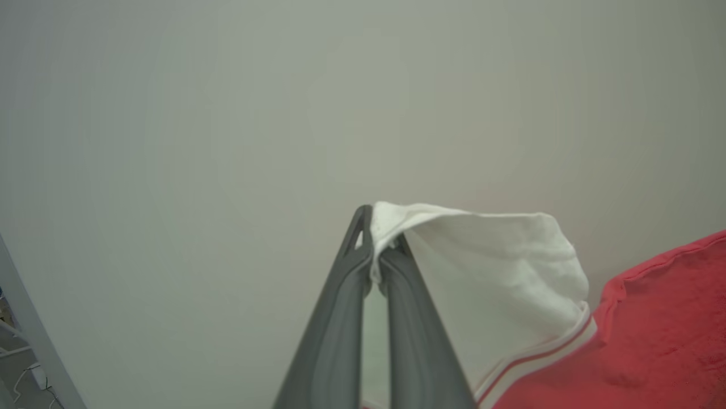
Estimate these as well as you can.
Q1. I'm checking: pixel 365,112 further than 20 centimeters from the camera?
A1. Yep.

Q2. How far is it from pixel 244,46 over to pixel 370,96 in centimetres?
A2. 15.3

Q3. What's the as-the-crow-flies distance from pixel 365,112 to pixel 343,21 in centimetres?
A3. 10.4

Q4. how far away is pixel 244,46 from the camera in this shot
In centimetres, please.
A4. 31.0

